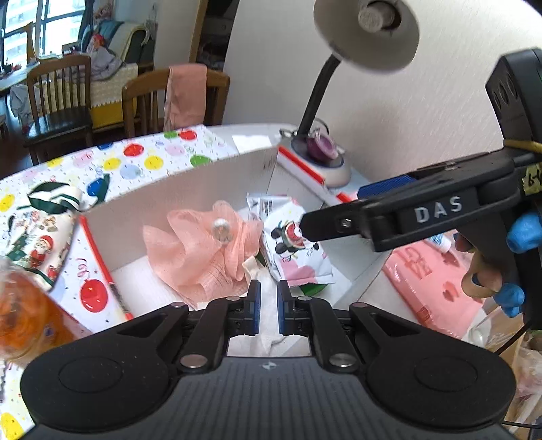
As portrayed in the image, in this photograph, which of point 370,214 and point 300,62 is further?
point 300,62

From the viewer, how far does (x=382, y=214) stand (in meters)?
0.10

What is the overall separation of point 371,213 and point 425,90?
1.771 feet

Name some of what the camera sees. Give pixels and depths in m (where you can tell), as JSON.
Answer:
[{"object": "pink mesh bath pouf", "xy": [200, 250]}, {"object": "panda-print soft pack", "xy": [298, 250], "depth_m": 0.282}]

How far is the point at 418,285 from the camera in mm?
357

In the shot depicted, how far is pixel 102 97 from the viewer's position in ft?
4.13

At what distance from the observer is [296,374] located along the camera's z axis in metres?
0.06

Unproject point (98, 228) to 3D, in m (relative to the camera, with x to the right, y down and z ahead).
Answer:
(-0.172, 0.003, 0.216)

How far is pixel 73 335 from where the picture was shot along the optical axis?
0.14 m

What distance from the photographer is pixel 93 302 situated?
237mm

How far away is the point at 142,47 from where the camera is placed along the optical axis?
1.31 meters

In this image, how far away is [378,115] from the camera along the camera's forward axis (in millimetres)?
548

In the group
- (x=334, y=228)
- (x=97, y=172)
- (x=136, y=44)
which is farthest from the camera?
(x=136, y=44)

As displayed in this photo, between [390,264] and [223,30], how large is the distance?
4.35m

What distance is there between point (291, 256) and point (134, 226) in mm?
178

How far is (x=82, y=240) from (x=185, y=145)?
0.29 m

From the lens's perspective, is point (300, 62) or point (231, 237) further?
point (300, 62)

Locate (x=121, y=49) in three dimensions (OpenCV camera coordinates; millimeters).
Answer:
(-1043, -1251, 1251)
